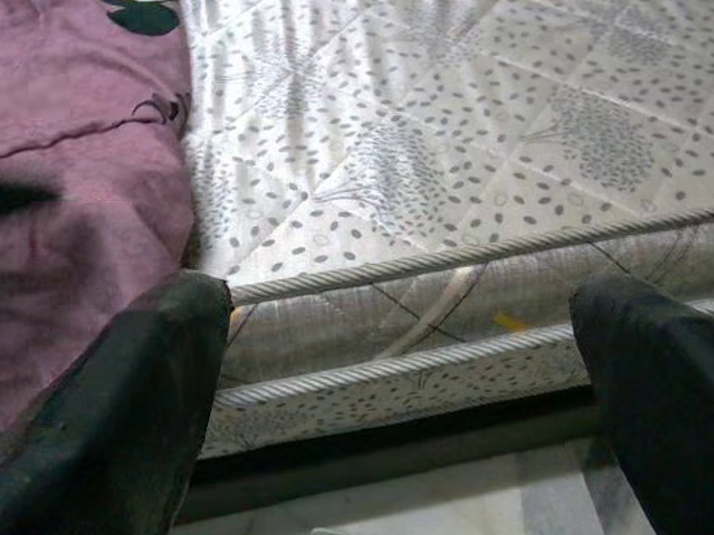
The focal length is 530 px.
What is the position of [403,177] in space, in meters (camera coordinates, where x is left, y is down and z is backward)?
(-0.033, -0.064, -0.378)

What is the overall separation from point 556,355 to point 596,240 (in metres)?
0.10

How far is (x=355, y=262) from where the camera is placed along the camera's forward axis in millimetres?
341

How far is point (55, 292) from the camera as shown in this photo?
297mm

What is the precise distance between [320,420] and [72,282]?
211mm

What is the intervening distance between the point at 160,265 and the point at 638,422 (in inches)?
10.55

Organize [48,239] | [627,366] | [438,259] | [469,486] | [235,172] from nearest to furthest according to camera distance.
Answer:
[627,366] < [48,239] < [438,259] < [235,172] < [469,486]

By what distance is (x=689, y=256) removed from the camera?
1.159ft

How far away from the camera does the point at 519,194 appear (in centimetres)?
36.7

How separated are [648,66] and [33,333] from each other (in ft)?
1.61

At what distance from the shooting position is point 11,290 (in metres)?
0.30

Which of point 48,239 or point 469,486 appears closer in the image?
point 48,239

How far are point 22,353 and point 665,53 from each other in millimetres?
527

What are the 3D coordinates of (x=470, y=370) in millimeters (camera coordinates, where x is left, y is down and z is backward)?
(-83, 75, -387)

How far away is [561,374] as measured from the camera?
43.6 centimetres

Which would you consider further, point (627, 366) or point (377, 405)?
point (377, 405)

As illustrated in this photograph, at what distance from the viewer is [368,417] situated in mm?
440

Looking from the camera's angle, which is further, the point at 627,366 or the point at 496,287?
the point at 496,287

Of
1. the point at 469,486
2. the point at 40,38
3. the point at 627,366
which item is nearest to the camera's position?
the point at 627,366

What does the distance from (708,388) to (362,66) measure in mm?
428

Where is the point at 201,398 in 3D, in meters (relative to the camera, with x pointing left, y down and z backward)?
(0.025, 0.021, -0.088)

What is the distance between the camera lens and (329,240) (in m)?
0.35

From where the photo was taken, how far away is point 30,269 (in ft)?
0.97
